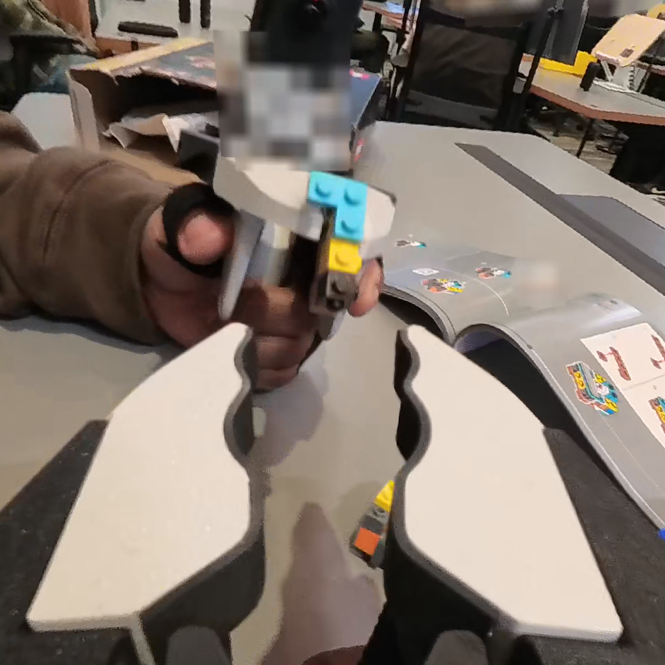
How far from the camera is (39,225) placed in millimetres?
254

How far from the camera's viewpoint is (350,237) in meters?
0.14

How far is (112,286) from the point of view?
0.26 m

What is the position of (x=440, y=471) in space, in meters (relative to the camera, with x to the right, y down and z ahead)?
(0.018, 0.023, 0.083)

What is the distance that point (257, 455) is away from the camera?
23.8 centimetres

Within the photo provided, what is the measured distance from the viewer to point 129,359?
0.910 feet

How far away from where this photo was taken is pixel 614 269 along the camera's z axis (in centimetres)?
47.5

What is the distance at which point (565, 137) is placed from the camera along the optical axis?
484.8 cm

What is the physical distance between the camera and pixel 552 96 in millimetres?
2279

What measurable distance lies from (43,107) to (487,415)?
693mm

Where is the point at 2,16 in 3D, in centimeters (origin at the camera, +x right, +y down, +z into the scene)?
(-104.4, -98.7, 168.3)

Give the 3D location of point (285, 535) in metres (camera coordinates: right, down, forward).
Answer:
(-0.019, 0.084, 0.206)

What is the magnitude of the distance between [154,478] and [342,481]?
16.4 centimetres

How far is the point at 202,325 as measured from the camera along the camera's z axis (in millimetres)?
257
